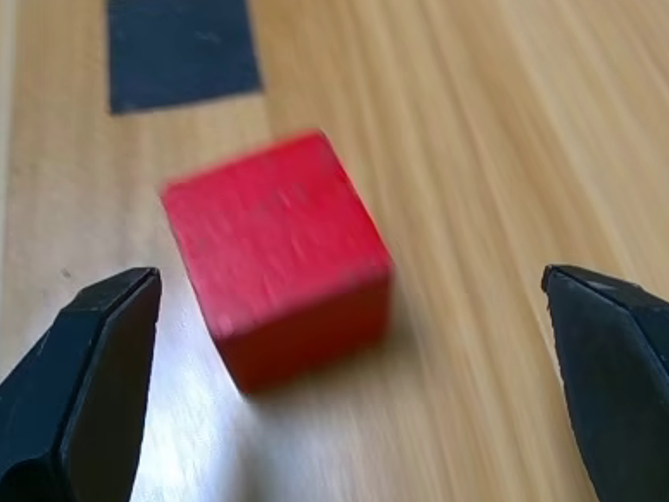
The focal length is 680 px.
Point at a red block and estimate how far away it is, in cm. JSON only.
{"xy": [285, 256], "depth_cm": 14.2}
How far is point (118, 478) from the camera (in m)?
0.100
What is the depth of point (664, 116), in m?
0.200
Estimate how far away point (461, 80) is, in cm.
21.3
